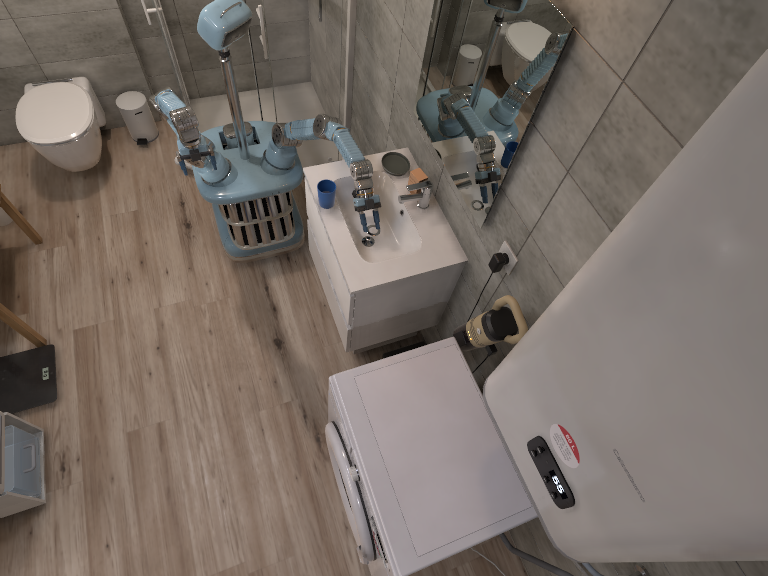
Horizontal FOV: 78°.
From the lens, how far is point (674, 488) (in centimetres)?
70.3

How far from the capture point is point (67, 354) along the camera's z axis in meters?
2.305

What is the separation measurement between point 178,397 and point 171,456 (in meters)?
0.270

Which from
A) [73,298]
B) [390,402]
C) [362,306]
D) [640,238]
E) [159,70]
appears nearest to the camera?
[640,238]

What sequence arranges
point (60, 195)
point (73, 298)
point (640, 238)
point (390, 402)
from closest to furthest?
point (640, 238)
point (390, 402)
point (73, 298)
point (60, 195)

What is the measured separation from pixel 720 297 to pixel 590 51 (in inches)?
26.42

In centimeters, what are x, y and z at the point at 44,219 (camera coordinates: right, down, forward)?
(-191.7, -38.7, 267.7)

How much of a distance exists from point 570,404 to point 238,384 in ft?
5.865

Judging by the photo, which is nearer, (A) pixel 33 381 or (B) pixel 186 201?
(A) pixel 33 381

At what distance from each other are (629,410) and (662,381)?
0.332ft

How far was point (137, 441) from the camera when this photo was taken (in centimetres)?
213.9

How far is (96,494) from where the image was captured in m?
2.017

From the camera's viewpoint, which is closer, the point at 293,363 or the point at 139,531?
the point at 139,531

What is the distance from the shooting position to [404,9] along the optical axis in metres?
1.748

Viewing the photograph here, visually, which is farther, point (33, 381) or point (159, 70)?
point (159, 70)

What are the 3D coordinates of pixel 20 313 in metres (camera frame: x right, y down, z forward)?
(-1.829, 0.128, 2.385)

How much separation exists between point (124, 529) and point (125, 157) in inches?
84.34

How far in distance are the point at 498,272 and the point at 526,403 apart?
62.2 centimetres

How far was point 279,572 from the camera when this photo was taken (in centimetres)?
194.2

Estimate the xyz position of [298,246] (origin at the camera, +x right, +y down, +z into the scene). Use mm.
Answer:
(-488, -237, 2707)

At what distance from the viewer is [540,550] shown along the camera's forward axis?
1854 mm

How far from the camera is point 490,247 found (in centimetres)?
160.5

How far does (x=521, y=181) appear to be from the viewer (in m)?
1.341
